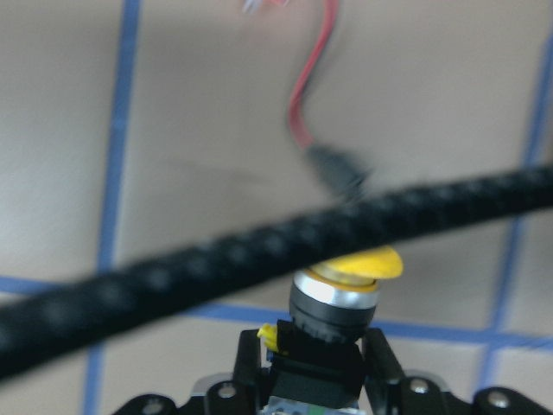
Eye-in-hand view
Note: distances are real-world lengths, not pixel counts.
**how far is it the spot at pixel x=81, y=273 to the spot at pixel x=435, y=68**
The distance separating the spot at pixel x=81, y=273 and the spot at pixel x=435, y=68 is roughly 0.246 m.

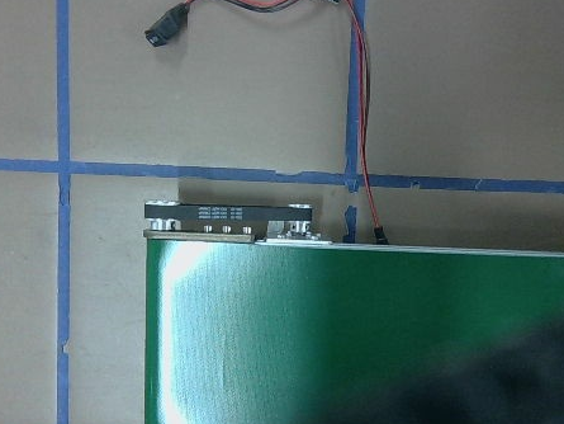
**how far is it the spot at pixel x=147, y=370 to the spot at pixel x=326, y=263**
The distance separating the spot at pixel x=147, y=370 and the spot at pixel x=326, y=263 is roughly 0.153 m.

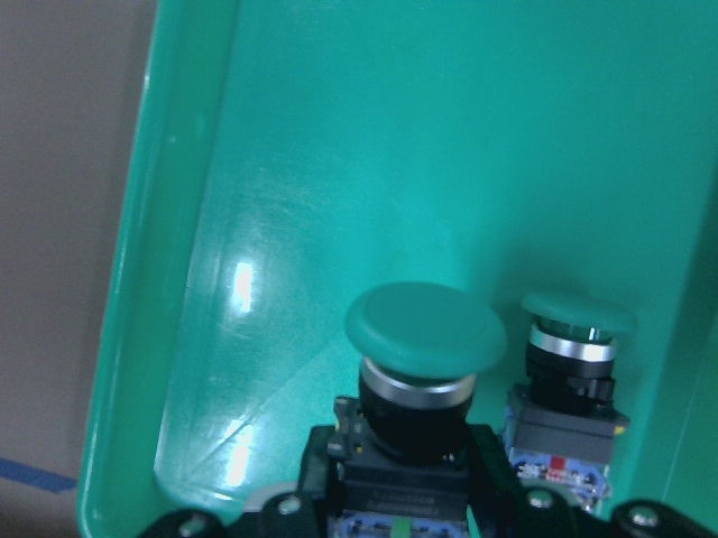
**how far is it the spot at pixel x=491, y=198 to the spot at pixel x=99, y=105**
The distance separating the spot at pixel x=491, y=198 and the spot at pixel x=99, y=105 is roughly 0.177 m.

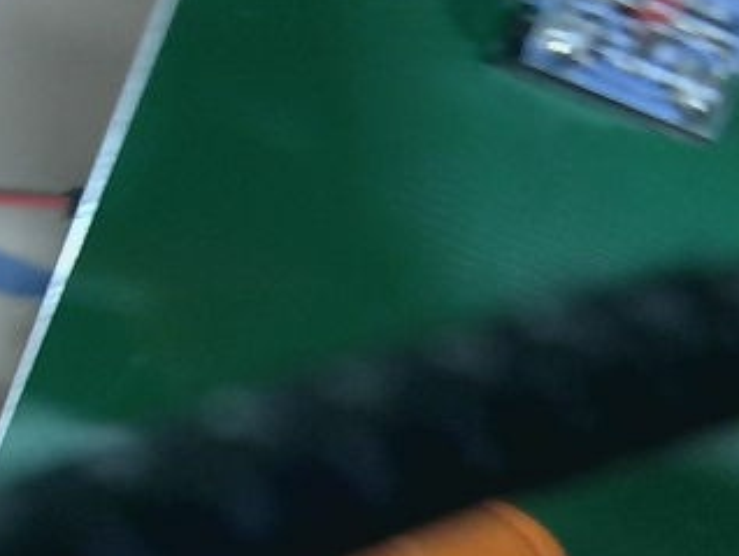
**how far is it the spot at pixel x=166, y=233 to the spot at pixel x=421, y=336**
The distance separating the spot at pixel x=166, y=233 and the spot at pixel x=421, y=336 is roughly 0.049 m.

